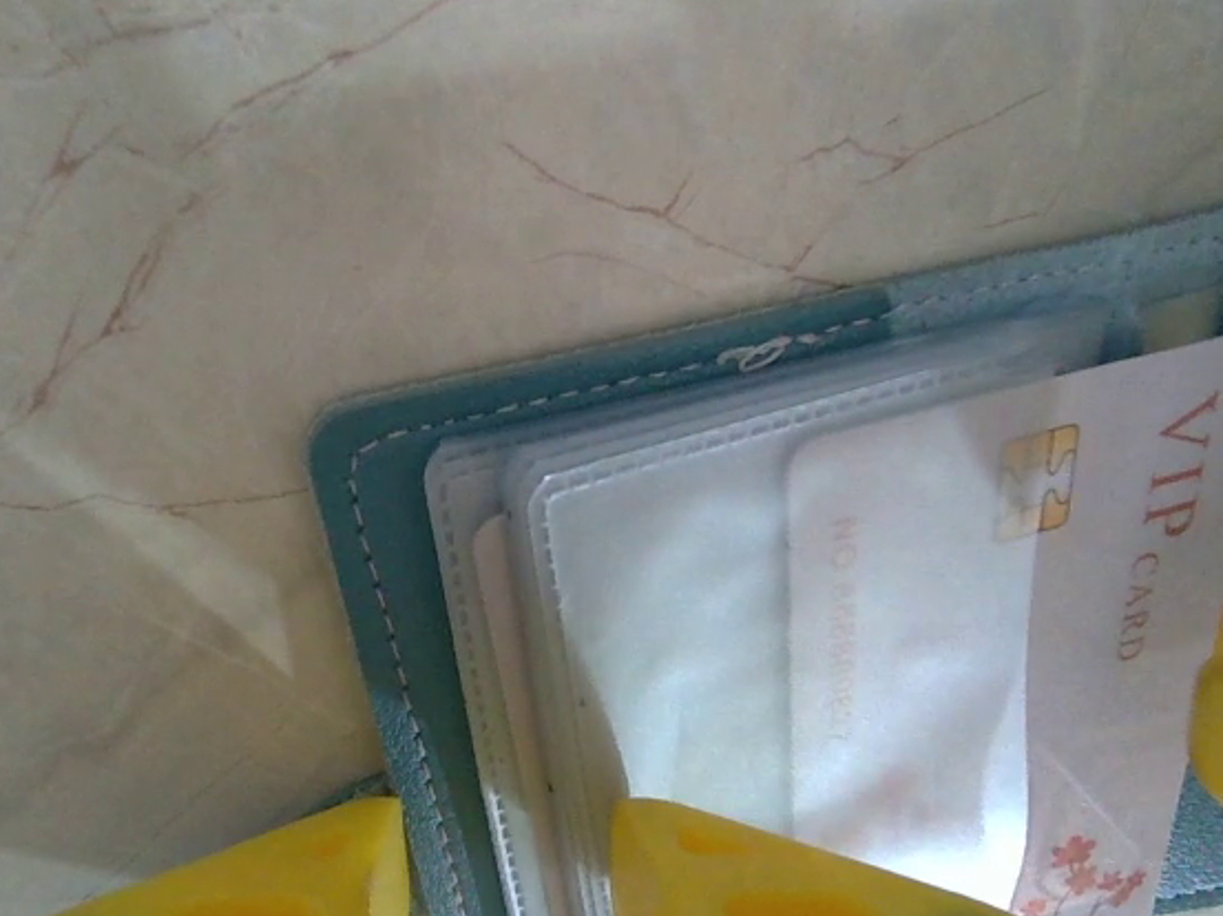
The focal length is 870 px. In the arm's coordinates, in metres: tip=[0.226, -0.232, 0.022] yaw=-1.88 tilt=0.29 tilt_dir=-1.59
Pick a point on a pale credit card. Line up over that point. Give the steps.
Pale credit card: at (1135, 556)
Where the gripper would land: (500, 820)
Gap right in the image ≈ 0.071 m
Gap up in the image ≈ 0.026 m
Image right, in the arm's axes = (cos(yaw), sin(yaw)) = (cos(-1.88), sin(-1.88)) = (-0.304, -0.953)
Image up, in the arm's axes = (-sin(yaw), cos(yaw)) = (0.953, -0.304)
Move = gap right × image right + gap up × image up = 0.071 × (-0.304, -0.953) + 0.026 × (0.953, -0.304) = (0.003, -0.076) m
New position = tip + move = (0.226, -0.232) + (0.003, -0.076) = (0.229, -0.308) m
Length of the move = √(0.003² + (-0.076)²) = 0.076 m
Lined up to begin with (within 0.02 m)? 0.076 ≥ 0.02, so no
